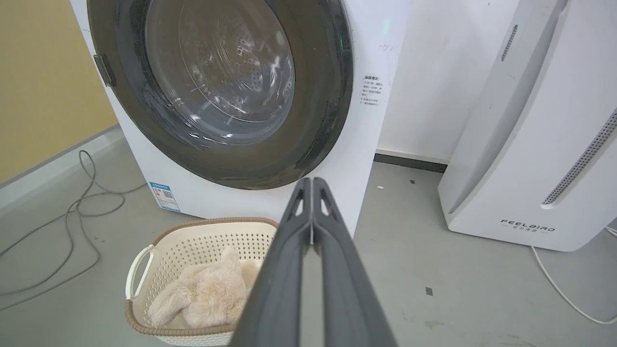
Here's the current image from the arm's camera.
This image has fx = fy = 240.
Operator: Now determine: point (219, 199) or point (181, 95), which is farther from the camera?
Robot: Point (219, 199) is farther.
Operator: In terms of depth, which comes first from the camera: point (190, 98) or point (66, 107)?
Robot: It looks like point (190, 98) is nearer.
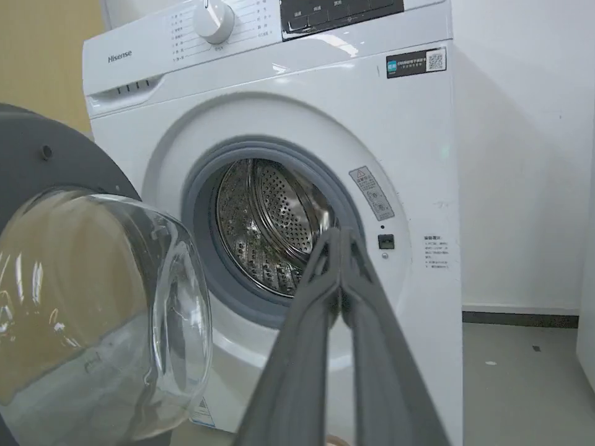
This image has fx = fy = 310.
Operator: Now determine: point (445, 273) or point (568, 414), which is farther from the camera?
Robot: Point (568, 414) is farther.
Operator: In terms of depth, which comes first from the camera: point (359, 28) or point (405, 258)?
Robot: It looks like point (359, 28) is nearer.
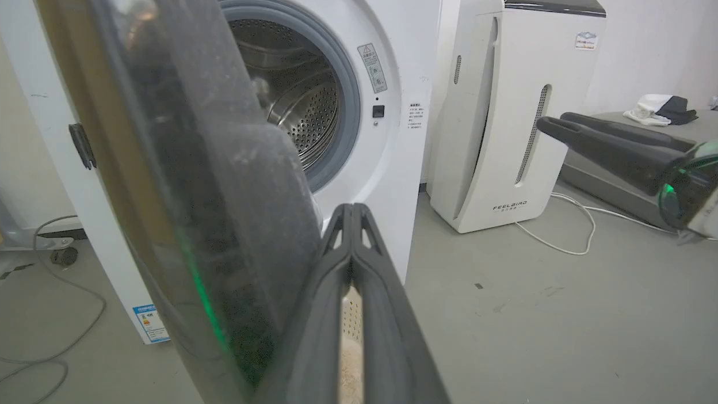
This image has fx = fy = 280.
Operator: Now determine: point (302, 105) or point (459, 315), which is farther from the camera?
Robot: Point (302, 105) is farther.
Operator: In terms of depth, which comes first from the camera: point (560, 25) or point (448, 121)?
Robot: It looks like point (560, 25) is nearer.
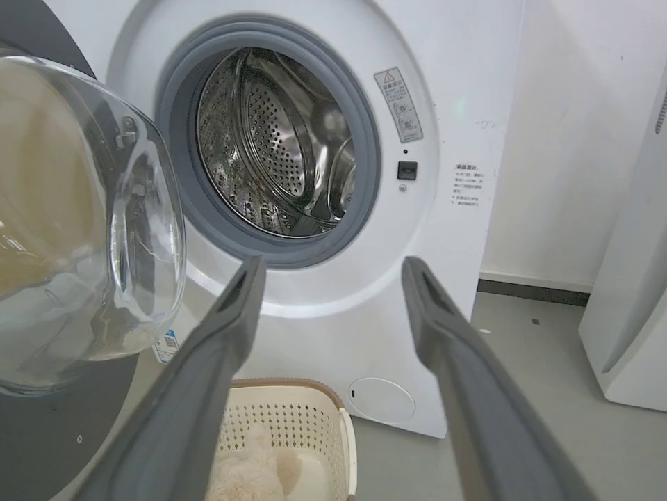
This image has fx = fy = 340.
Operator: Now determine: point (510, 62) or point (477, 299), which is farther from the camera?
Robot: Point (477, 299) is farther.
Operator: In terms of depth, which comes first from the camera: point (435, 419) or point (180, 53)?
Robot: It looks like point (180, 53) is nearer.
